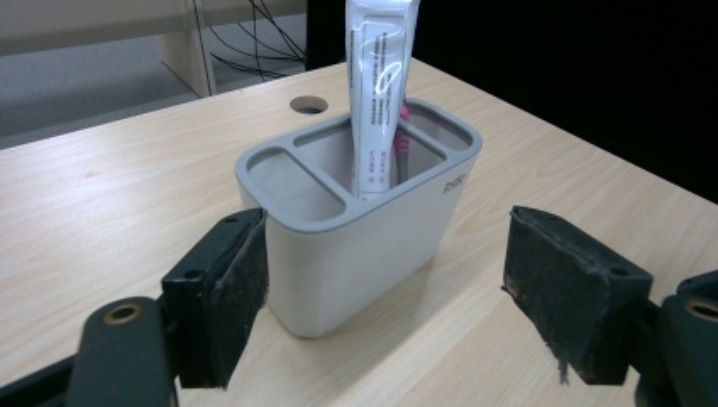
- Estimate depth: the grey holder located at column 356, row 246.
- 0.190 meters, roughly.
- Is the distance from the camera to pixel column 314, row 379 greater than the distance to pixel column 19, row 200? Answer yes or no.
- no
- Between pixel column 251, row 90 and pixel column 11, row 180, which is at greater depth?
- The farther one is pixel column 251, row 90.
- How far is pixel column 90, row 61 from me, looking through this camera?
- Looks like 1.816 meters.
- Depth of pixel column 192, row 233 from the viewer?
- That's 0.301 meters.
- Is pixel column 624, row 151 out past 1.3 meters from the camera? Answer yes or no.
- no
